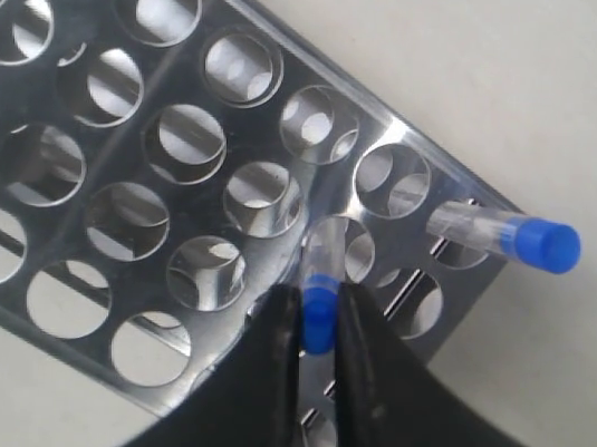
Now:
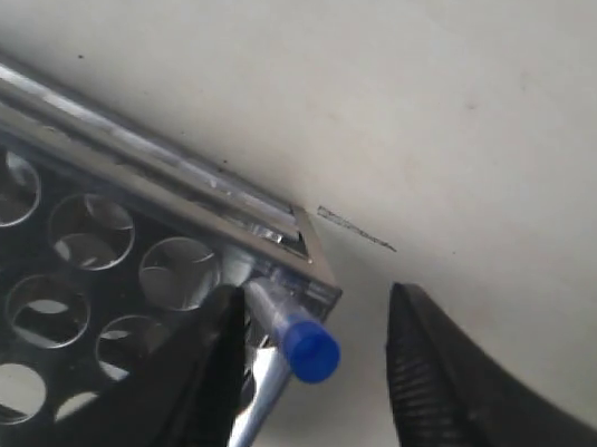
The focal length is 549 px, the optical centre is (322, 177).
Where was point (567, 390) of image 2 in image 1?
out of view
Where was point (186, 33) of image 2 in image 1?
out of view
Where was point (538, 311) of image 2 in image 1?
out of view
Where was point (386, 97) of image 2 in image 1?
[528, 69]
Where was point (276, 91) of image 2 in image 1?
[425, 49]
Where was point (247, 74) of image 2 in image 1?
[401, 27]
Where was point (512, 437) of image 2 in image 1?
on the gripper
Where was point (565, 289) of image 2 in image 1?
out of view
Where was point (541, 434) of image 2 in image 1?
on the gripper
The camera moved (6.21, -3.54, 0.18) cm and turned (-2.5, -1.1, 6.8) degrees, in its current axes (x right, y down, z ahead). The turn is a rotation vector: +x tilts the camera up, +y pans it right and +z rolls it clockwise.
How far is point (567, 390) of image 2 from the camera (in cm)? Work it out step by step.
Same point in image 1: out of view, so can't triangulate
Estimated depth ≈ 28.3 cm
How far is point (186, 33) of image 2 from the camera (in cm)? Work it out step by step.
Same point in image 1: out of view, so can't triangulate
Estimated depth ≈ 22.7 cm
